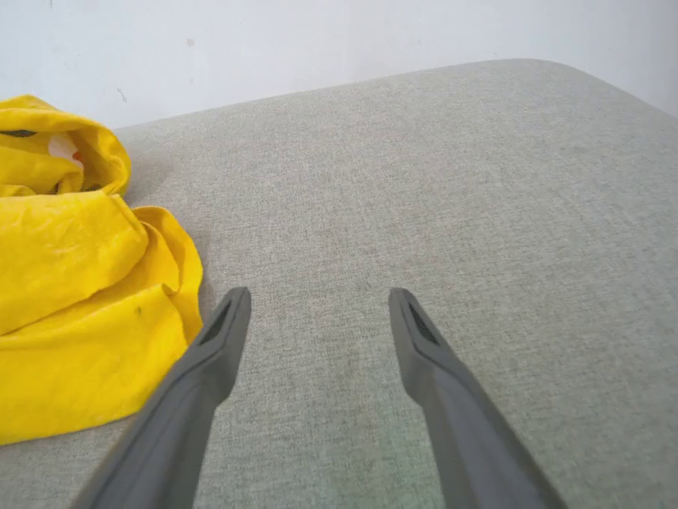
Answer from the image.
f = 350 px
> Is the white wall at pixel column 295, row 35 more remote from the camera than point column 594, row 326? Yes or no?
Yes
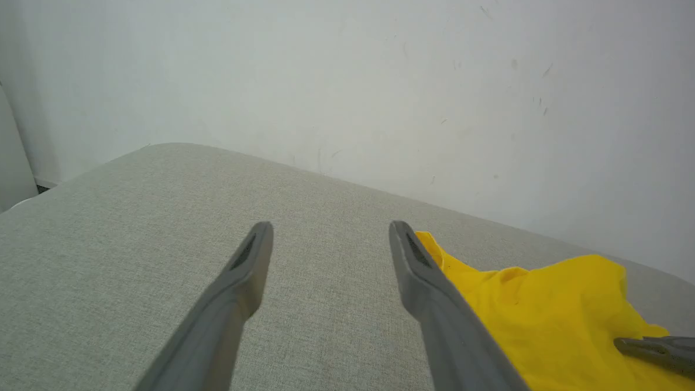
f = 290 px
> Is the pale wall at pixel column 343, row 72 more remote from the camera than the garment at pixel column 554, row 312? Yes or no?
Yes
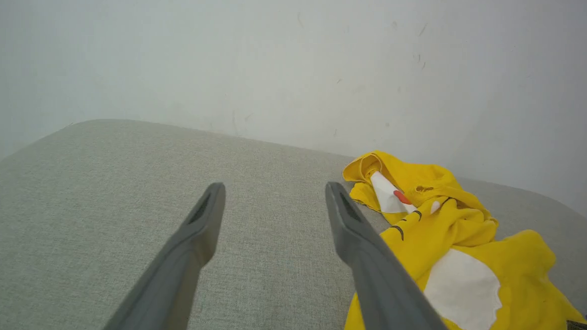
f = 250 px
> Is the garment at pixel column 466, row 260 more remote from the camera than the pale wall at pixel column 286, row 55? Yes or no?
No
